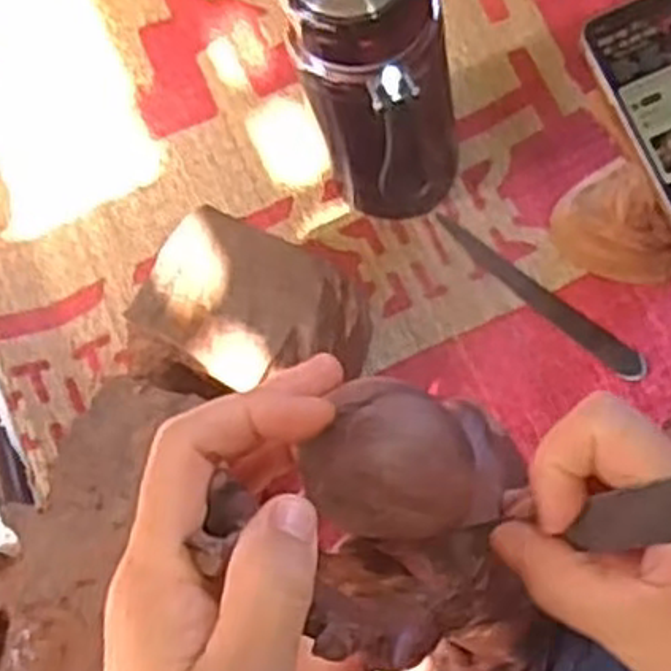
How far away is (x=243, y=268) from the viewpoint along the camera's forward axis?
68.2 cm

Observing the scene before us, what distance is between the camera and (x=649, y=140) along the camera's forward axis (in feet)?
1.87

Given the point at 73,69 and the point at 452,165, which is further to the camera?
the point at 73,69

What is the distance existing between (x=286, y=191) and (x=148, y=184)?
4.25 inches

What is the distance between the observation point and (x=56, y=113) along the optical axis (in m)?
0.86

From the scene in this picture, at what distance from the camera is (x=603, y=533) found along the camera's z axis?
0.29 metres

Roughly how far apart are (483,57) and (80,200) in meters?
0.33

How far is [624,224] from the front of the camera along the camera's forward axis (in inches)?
26.96

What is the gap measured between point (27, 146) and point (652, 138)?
495 mm

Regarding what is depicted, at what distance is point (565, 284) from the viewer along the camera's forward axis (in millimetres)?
738

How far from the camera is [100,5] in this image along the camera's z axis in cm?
89.1

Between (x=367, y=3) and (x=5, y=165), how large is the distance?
350 mm

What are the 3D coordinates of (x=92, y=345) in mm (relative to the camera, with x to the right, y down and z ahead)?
(-177, 11, 787)

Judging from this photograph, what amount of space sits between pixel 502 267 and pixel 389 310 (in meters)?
0.09

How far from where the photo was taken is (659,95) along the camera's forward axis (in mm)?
578

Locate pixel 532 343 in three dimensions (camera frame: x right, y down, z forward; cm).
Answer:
(14.4, 0.6, 72.4)

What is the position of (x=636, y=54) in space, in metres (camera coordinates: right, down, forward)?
(0.175, -0.160, 0.589)

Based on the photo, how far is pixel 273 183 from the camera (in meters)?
0.81

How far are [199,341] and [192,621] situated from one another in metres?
0.42
